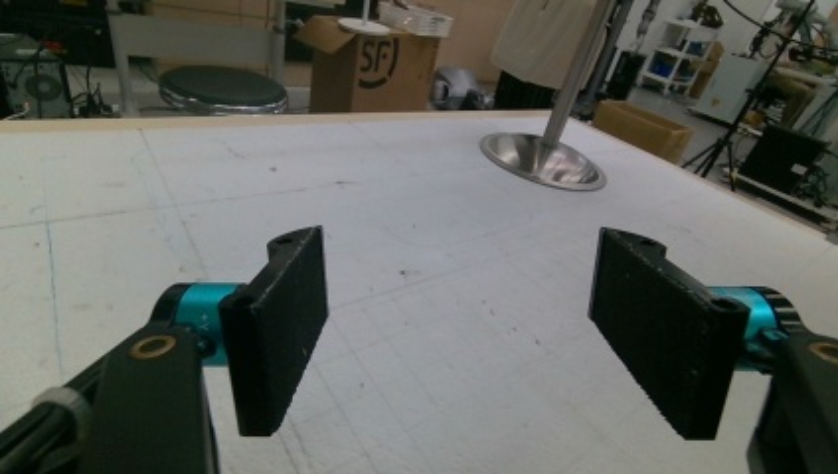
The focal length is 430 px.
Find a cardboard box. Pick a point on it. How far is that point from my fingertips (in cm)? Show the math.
Where the fingertips would meet: at (455, 265), depth ≈ 11.4 cm
Cardboard box: at (659, 135), depth ≈ 196.9 cm
Forward = object depth - fingertip depth = 196.9 - 11.4 = 185.5 cm
Right of the fingertips ≈ 109.9 cm
Down from the fingertips ≈ -47.7 cm
Distance = √(forward² + right² + down²) = √(185.5² + 109.9² + (-47.7)²) = 220.8 cm
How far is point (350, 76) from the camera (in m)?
1.738
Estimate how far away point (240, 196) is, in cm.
30.5
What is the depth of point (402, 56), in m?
1.852
